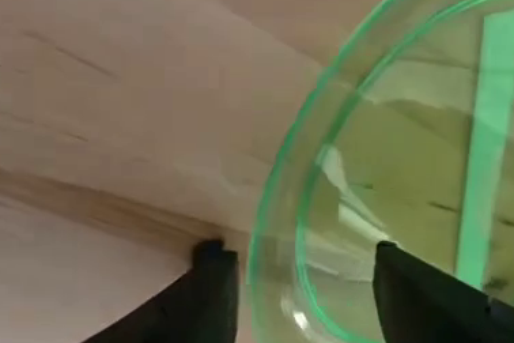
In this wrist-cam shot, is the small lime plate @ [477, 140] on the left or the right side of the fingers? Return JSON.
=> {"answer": "right"}
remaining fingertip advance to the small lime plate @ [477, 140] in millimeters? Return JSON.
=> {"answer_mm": 22}
